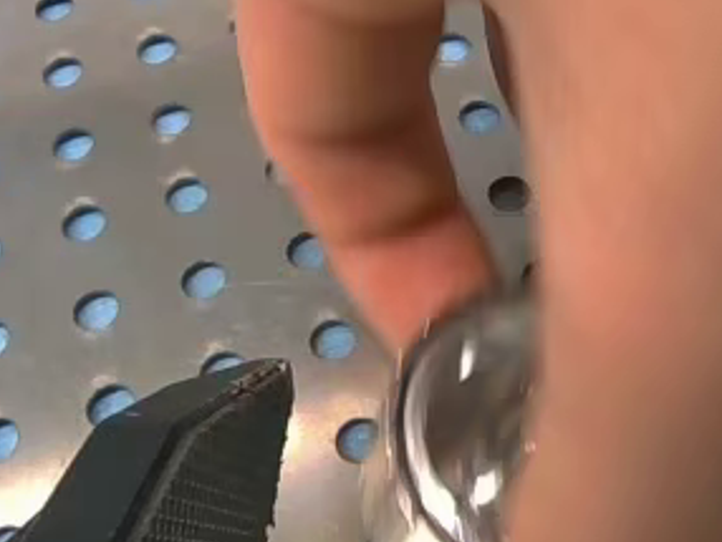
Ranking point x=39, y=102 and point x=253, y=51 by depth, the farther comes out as point x=39, y=102.
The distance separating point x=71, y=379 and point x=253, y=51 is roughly 68mm.
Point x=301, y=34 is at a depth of 95mm.
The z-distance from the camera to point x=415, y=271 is 115mm.
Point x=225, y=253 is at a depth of 157mm.
